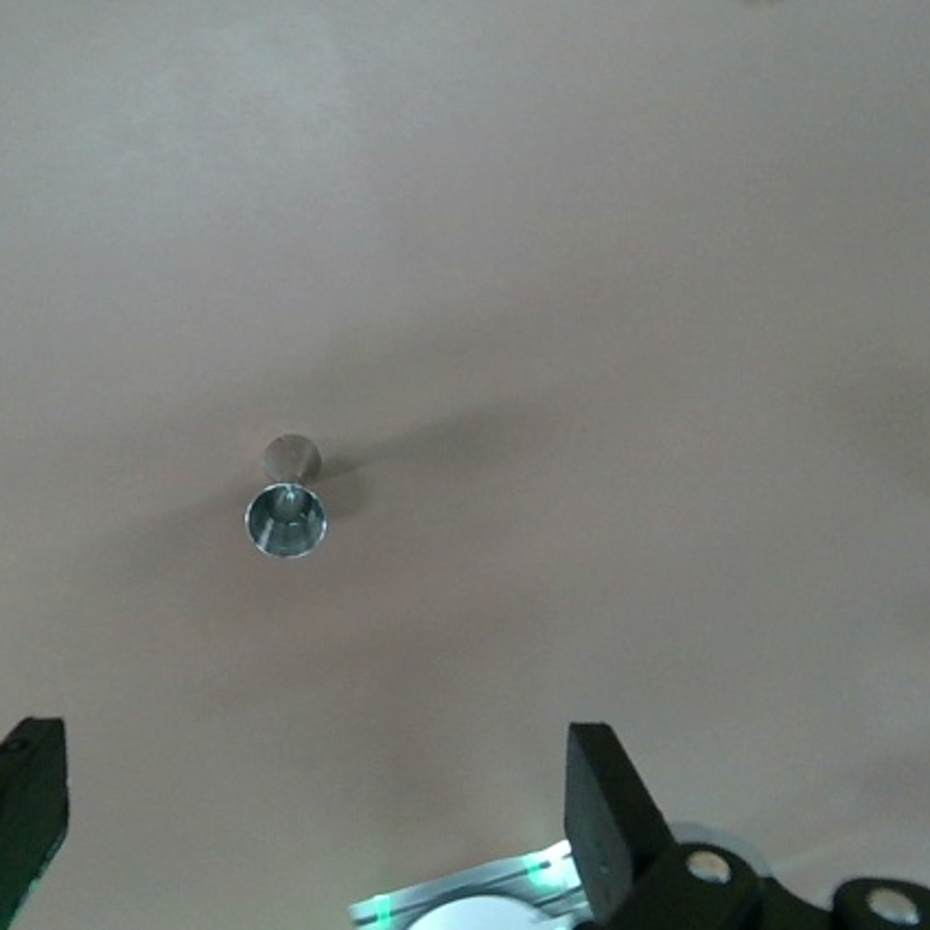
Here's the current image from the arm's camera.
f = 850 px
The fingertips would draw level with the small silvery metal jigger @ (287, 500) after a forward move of 35 centimetres.
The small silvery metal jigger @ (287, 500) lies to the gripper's left.
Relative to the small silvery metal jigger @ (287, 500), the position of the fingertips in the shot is lower.
